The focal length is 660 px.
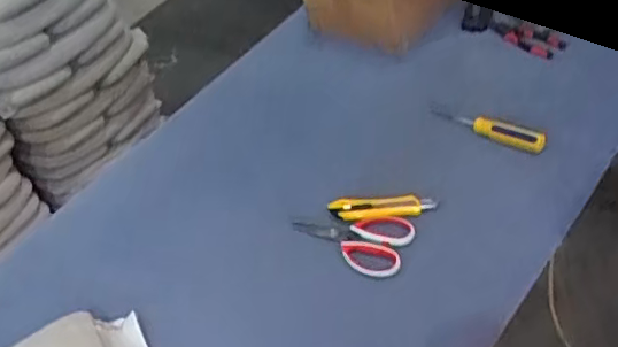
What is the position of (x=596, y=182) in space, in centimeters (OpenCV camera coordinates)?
(44.2, 1.3, 101.3)

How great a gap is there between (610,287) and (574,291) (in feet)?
0.335

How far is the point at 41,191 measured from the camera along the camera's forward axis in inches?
82.34

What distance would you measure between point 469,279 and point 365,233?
0.161m

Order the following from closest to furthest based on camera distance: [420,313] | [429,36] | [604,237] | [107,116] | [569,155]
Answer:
[420,313] → [569,155] → [429,36] → [604,237] → [107,116]

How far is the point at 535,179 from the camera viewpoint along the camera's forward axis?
984mm

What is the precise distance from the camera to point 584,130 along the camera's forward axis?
1.018 meters

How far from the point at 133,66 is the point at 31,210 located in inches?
21.63

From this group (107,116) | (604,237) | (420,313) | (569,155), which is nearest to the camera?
(420,313)

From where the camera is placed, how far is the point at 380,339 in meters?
0.899

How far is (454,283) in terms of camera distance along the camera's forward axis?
92.6 cm

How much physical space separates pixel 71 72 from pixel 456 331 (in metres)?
1.350

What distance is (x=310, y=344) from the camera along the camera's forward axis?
35.83 inches

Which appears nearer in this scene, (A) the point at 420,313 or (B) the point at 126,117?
(A) the point at 420,313

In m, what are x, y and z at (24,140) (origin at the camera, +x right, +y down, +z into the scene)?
(-0.832, -0.096, 1.929)

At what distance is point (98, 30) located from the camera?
171.8 cm

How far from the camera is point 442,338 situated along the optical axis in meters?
0.885

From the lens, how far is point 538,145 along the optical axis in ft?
3.296

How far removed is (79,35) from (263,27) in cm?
124.5

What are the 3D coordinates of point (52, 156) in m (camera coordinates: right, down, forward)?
(-0.790, -0.051, 2.028)

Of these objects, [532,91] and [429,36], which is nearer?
[532,91]

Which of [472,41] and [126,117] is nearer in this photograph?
[472,41]

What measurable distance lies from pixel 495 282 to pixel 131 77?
4.628 ft
